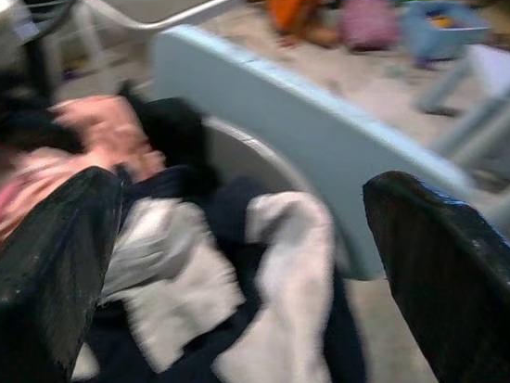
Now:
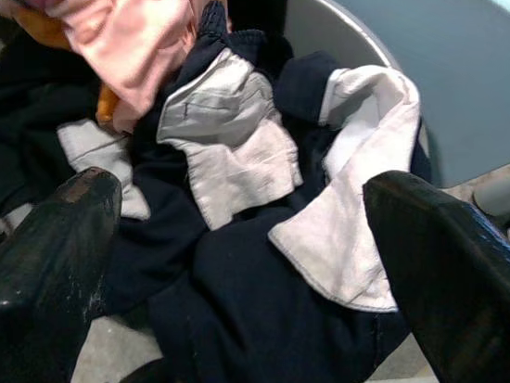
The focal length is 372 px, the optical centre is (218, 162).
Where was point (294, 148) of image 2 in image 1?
[230, 269]
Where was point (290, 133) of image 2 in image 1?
[225, 252]
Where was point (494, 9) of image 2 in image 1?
[371, 139]
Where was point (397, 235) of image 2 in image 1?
on the gripper
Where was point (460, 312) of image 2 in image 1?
on the gripper
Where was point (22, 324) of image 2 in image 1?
on the gripper
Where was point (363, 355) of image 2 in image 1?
out of view
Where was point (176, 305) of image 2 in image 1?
out of view
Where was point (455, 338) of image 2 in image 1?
on the gripper
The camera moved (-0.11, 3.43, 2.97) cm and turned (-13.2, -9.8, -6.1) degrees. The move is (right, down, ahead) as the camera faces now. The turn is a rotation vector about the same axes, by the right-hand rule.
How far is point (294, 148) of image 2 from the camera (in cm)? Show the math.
Same point in image 1: (230, 269)
Lens distortion: small
Without the rotation = (230, 269) rotated by (13.2, 9.8, 6.1) degrees = (286, 186)
Shift in y = 186 - 148 = 38 px
Pixels from centre = 186 - 162 = 24 px
Depth = (focal length * move down - pixels from centre * move ahead) / shift = (372 * 3.43 - 24 * 2.97) / 38 = (1275.96 - 71.28) / 38 = 1204.68 / 38 = 31.7 cm
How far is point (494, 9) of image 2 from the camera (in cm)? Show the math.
Same point in image 1: (371, 139)
Lens distortion: small
Without the rotation = (371, 139) rotated by (13.2, 9.8, 6.1) degrees = (467, 66)
Shift in y = 66 - 9 = 57 px
Pixels from centre = 66 - 162 = -96 px
Depth = (focal length * move down - pixels from centre * move ahead) / shift = (372 * 3.43 - (-96) * 2.97) / 57 = (1275.96 - (-285.12)) / 57 = 1561.08 / 57 = 27.4 cm
